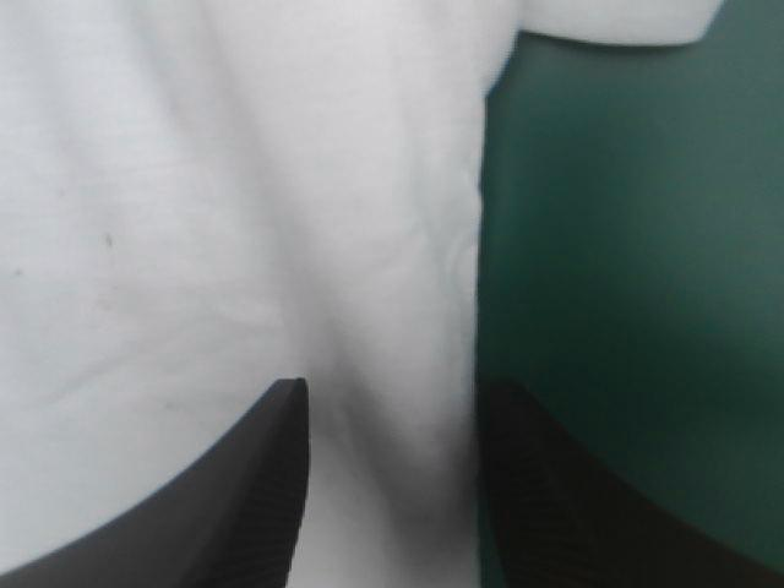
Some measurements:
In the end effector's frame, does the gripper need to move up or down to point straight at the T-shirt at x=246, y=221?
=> up
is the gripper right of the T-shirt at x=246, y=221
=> yes
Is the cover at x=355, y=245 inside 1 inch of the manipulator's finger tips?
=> no
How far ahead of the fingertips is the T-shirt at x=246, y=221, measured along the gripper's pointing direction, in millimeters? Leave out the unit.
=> 21
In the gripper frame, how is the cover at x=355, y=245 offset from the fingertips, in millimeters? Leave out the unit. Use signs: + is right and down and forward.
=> [-8, -36, 7]
